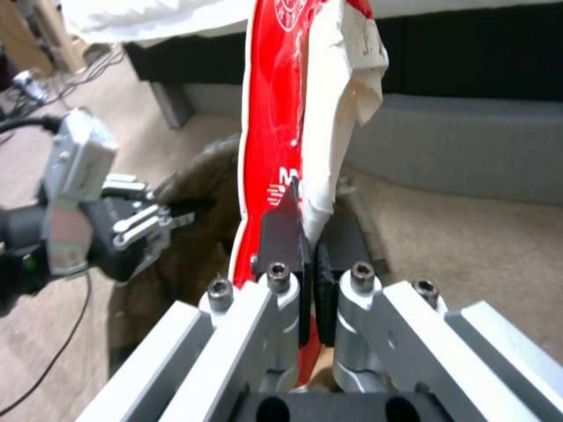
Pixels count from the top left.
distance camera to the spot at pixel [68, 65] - 2153 millimetres.
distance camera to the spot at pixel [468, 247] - 575 millimetres.
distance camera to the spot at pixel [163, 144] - 1186 millimetres.
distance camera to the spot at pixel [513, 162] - 576 millimetres.
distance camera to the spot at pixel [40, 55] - 2238 millimetres.
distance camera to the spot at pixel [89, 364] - 710 millimetres.
